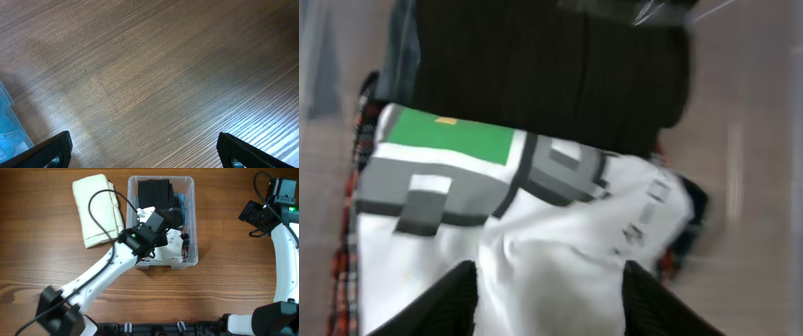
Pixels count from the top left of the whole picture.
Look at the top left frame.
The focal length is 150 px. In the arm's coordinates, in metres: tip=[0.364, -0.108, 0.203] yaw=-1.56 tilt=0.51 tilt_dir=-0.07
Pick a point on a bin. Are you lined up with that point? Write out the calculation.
Bin: pixel (7, 126)
Spot straight below the gripper: (144, 109)
Offset right in the picture ≈ -0.243 m
Offset up in the picture ≈ -0.027 m
Picture right, in the arm's axes = (cos(yaw), sin(yaw)) = (cos(-1.56), sin(-1.56)) = (0.011, -1.000)
Picture up, in the arm's axes = (-sin(yaw), cos(yaw)) = (1.000, 0.011)
Move = offset right × picture right + offset up × picture up = -0.243 × (0.011, -1.000) + (-0.027) × (1.000, 0.011) = (-0.030, 0.243) m
Target = tip + move = (0.364, -0.108) + (-0.030, 0.243) = (0.334, 0.135) m
Distance to move = √((-0.030)² + 0.243²) = 0.245 m
Lined up (within 0.02 m)? 0.245 ≥ 0.02, so no
